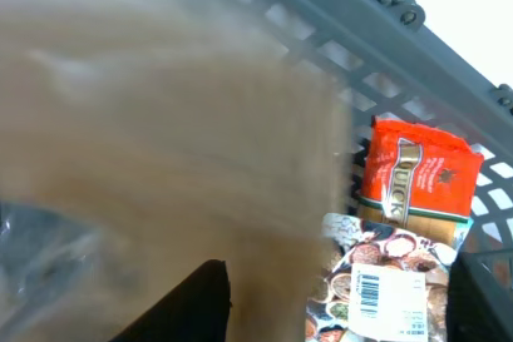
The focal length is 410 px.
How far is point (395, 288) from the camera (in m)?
0.244
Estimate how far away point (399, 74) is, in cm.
24.3
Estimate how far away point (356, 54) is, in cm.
23.4
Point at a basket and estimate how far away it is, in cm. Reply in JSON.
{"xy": [343, 18], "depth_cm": 21.4}
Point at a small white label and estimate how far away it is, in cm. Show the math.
Location: (388, 313)
Opposite edges: (351, 300), (426, 306)
Size in the image = √((426 - 351)² + (306 - 300)²) = 75 px
Real size ≈ 4.6 cm
Depth = focal length · real size / size in the image = 410 · 4.6 / 75 = 25.1 cm
